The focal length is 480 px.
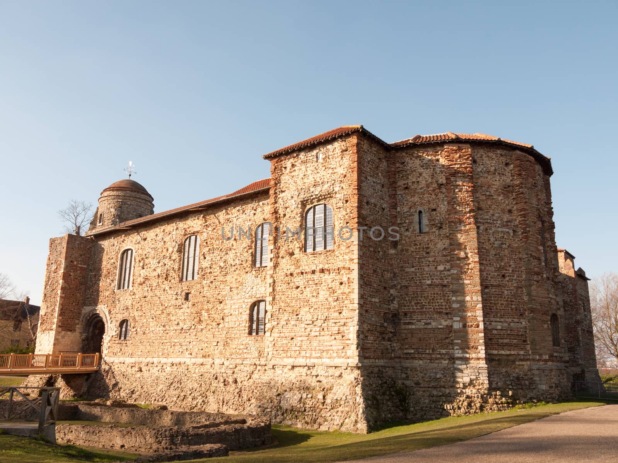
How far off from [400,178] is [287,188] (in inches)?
155

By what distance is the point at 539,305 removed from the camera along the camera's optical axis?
15.4m

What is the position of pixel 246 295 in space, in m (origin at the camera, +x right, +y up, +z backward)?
(-2.36, -2.41, -18.14)

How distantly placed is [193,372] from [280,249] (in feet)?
21.3

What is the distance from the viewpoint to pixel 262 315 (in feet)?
57.5

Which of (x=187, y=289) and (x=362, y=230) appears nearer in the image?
(x=362, y=230)

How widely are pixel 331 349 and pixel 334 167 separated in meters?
5.88

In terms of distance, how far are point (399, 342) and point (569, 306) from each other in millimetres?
11940

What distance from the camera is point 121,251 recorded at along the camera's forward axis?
24.3 metres

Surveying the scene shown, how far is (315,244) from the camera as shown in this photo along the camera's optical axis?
51.9 ft

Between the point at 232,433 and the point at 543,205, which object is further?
the point at 543,205

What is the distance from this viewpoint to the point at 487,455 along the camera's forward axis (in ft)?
25.9

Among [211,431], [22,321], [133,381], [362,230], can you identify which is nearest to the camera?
[211,431]

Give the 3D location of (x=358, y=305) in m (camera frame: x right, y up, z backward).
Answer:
(1.45, -2.16, -14.13)

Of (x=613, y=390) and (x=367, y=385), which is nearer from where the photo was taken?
(x=367, y=385)

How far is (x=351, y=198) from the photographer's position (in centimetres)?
1523

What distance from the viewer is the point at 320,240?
51.8ft

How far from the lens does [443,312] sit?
14.9 m

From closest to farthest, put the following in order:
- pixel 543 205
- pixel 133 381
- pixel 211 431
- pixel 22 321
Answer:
pixel 211 431 < pixel 543 205 < pixel 133 381 < pixel 22 321

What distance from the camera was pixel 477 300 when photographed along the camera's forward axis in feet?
48.2

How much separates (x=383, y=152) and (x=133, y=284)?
13.6 metres

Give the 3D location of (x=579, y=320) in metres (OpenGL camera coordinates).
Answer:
(12.57, -4.14, -22.38)

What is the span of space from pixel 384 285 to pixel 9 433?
34.5ft
